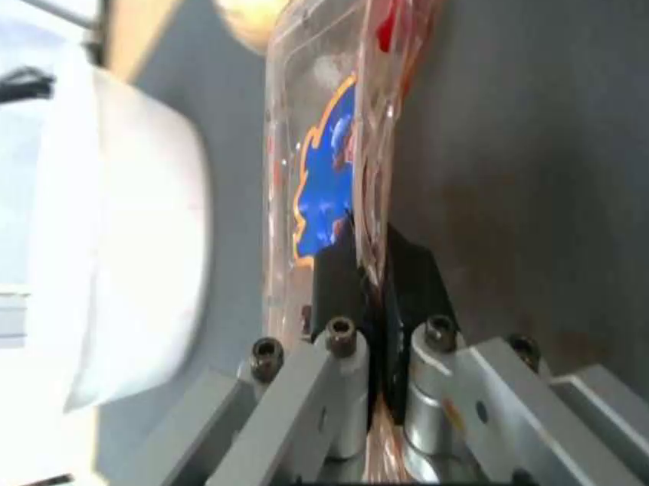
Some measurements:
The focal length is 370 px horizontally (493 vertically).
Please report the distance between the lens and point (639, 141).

roughly 4.3 in

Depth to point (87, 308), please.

roughly 8.6 in

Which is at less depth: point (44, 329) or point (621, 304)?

point (621, 304)

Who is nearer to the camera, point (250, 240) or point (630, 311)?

point (630, 311)

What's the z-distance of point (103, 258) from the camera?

roughly 8.8 in

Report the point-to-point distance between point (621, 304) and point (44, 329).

roughly 17.2 in

